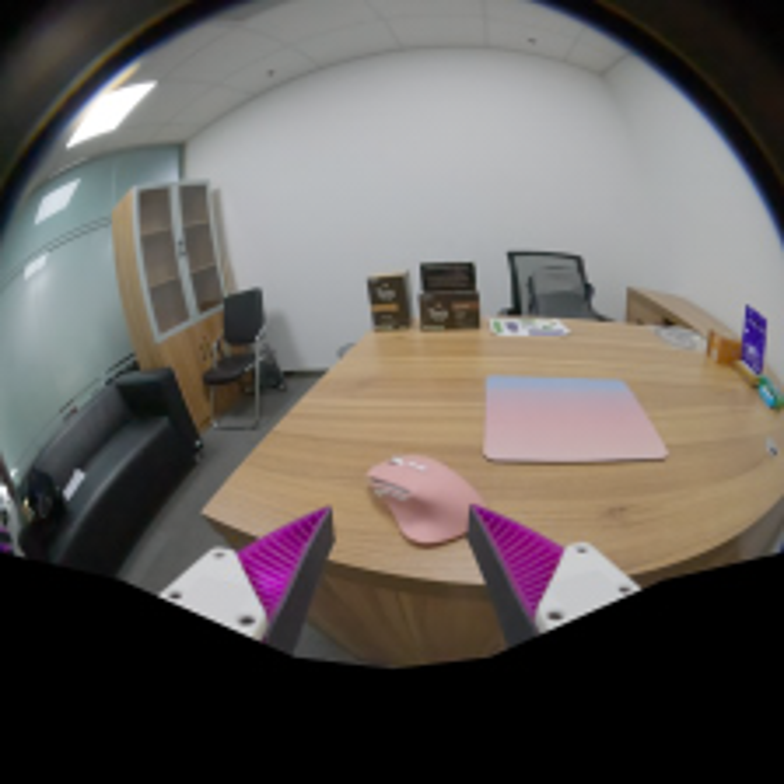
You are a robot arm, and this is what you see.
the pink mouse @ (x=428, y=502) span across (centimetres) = 7
